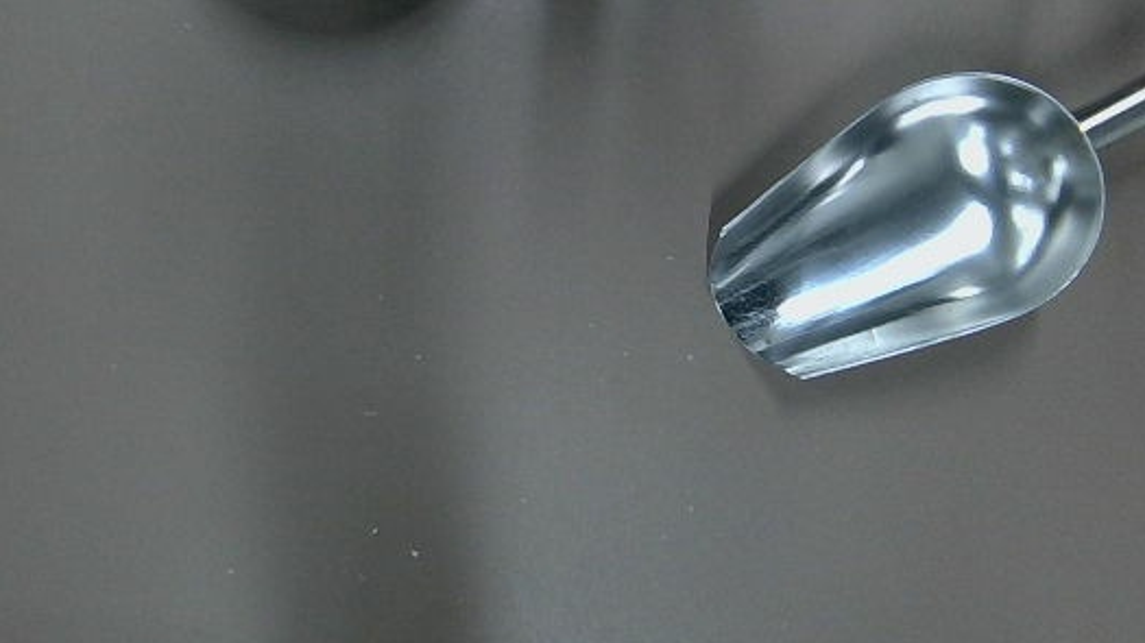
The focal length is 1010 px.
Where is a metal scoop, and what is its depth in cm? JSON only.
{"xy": [947, 214], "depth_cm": 39.6}
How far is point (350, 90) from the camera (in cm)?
43.9
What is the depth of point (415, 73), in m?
0.438
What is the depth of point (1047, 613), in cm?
41.6
